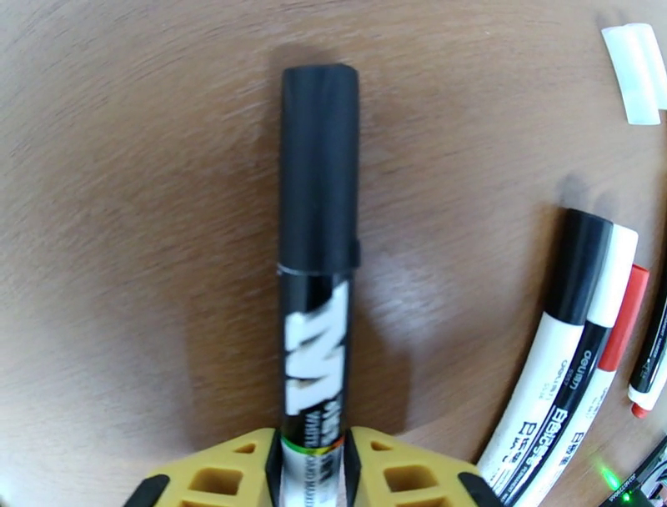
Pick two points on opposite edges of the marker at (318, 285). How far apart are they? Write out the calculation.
True size ≈ 1.4 cm
Edges: (279, 285), (352, 285)
Size in the image = 352 − 279 = 73 px
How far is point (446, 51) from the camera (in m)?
0.07
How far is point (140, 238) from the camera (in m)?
0.07
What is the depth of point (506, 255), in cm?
8.1
